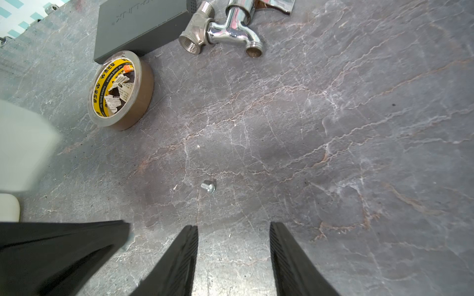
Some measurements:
**Is the robot's tool lined up with the screw at (209, 187), allowing 0.018 m of error? Yes or no?**
No

**Does the tape roll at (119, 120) lie left or right of the jaws?**
left

**how far up or down should you move the gripper, in its own frame, to line up on the tape roll in m? Leave out the unit. Use signs: + is down.**
-0.019

**How far should the end effector advance along its axis to be level with the tape roll in m? Leave out the unit.**
0.131

**Would a 0.04 m advance of the TCP along its approach vector fall short of the screw at (209, 187)? Yes or no?**
Yes

